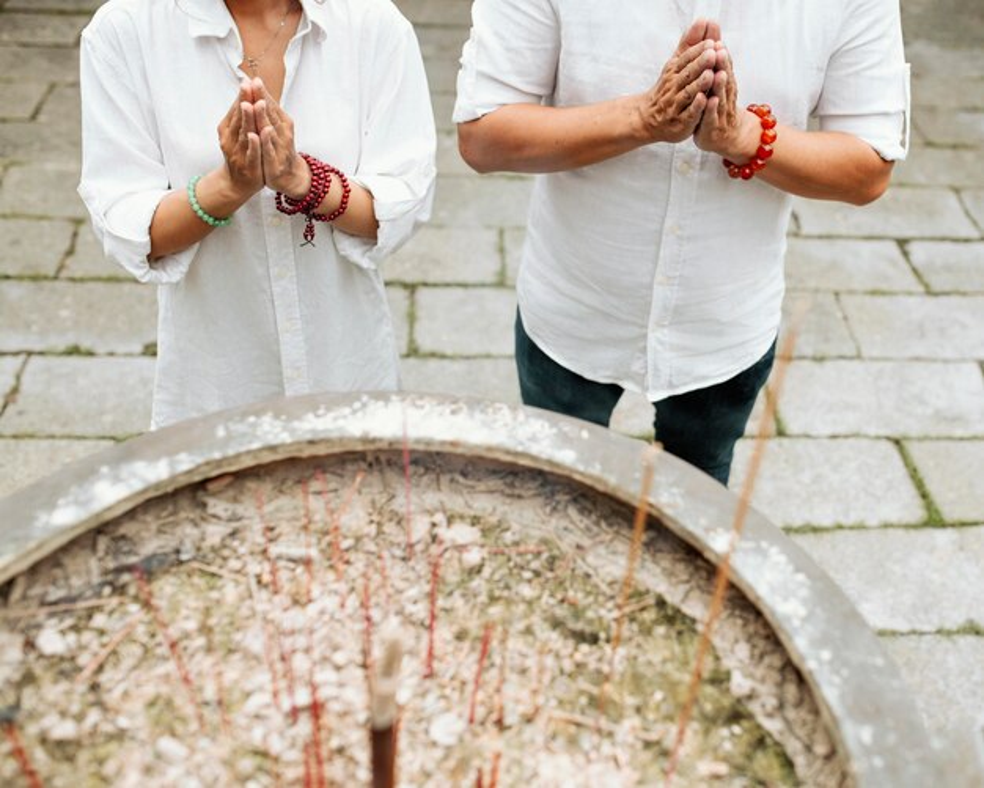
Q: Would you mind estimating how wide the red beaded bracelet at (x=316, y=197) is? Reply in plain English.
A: It measures about 0.08m.
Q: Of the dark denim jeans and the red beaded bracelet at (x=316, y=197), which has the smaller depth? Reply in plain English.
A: Closer: the red beaded bracelet
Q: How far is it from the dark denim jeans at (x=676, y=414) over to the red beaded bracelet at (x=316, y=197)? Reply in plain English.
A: Roughly 0.60m.
